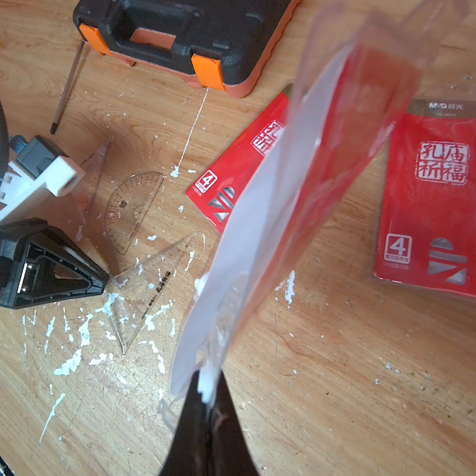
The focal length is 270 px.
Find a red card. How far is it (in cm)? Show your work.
Pixel: (440, 217)
Opposite edges: (436, 289), (444, 99)
Size in the image = √((444 − 436)² + (289 − 99)²) = 190 px
Actual size ≈ 16.5 cm
Depth = focal length × actual size ÷ size in the image = 270 × 16.5 ÷ 190 = 23.4 cm
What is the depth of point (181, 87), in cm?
34.6
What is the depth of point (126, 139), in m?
0.35
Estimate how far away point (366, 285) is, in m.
0.23
